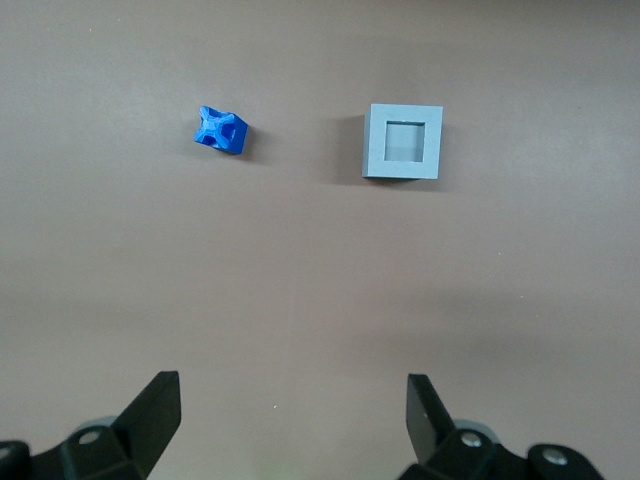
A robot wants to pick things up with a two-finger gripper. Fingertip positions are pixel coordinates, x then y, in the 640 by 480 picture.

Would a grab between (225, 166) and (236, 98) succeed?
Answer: Yes

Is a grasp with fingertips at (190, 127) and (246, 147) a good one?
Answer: Yes

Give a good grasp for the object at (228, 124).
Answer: [[216, 162], [227, 98]]

